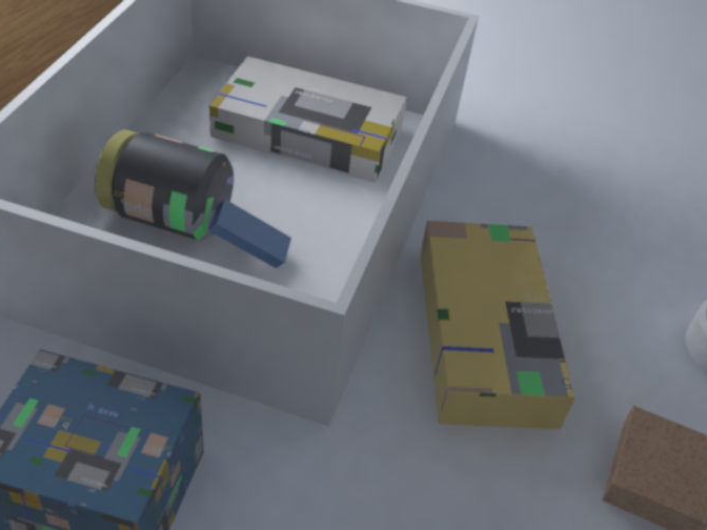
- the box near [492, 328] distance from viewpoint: 61.7 cm.
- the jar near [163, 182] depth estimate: 65.5 cm.
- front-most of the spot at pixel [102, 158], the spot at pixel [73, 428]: The spot at pixel [73, 428].
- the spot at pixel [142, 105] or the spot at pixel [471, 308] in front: The spot at pixel [471, 308].
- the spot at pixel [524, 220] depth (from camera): 76.7 cm.
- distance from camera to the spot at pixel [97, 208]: 71.9 cm.
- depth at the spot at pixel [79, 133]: 71.7 cm.
